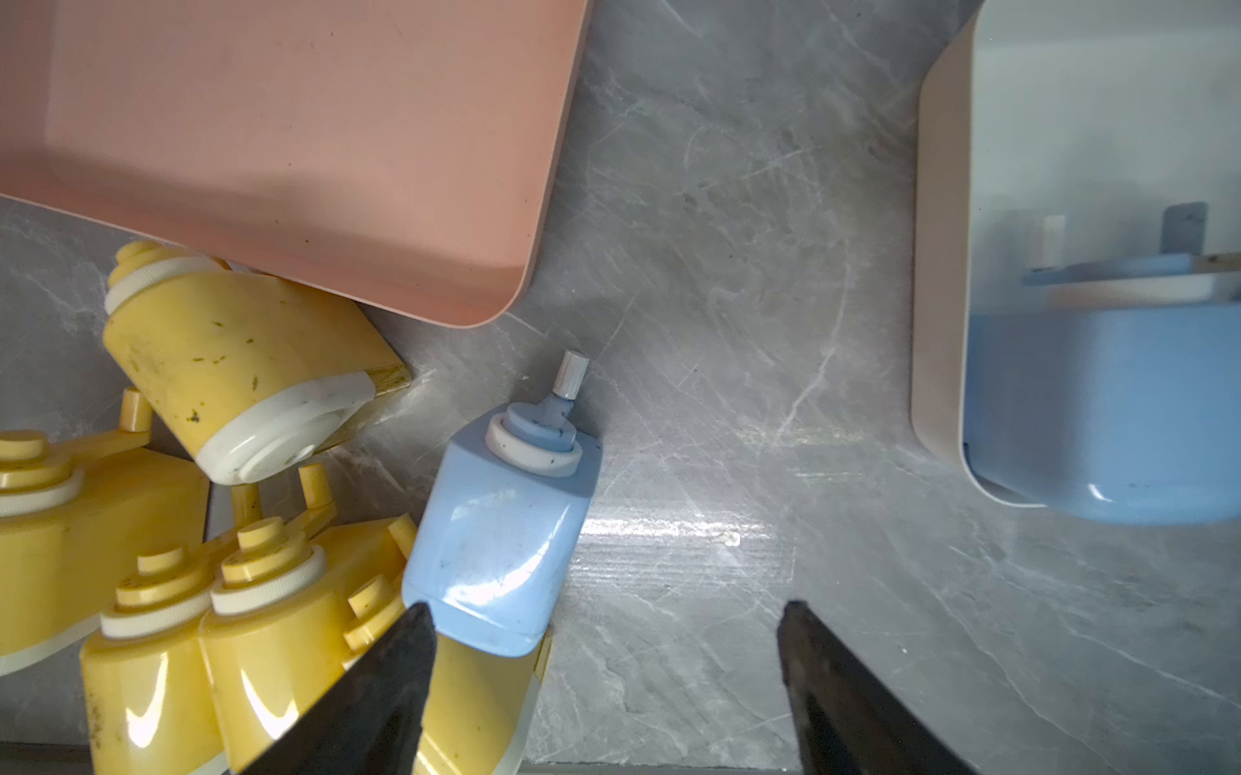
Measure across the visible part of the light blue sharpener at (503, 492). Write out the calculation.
Real size: about 5.1 cm
Endpoints: (439, 471), (584, 520)
Apparent size = sqrt((584 - 439)^2 + (520 - 471)^2) = 153 px
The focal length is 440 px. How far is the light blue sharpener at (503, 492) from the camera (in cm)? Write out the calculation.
Depth = focal length * real size / apparent size = 440 * 5.1 / 153 = 14.7 cm
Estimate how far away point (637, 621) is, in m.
0.230
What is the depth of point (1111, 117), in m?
0.190
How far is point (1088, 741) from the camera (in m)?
0.223
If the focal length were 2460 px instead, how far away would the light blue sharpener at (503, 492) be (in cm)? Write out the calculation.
Depth = focal length * real size / apparent size = 2460 * 5.1 / 153 = 82.0 cm
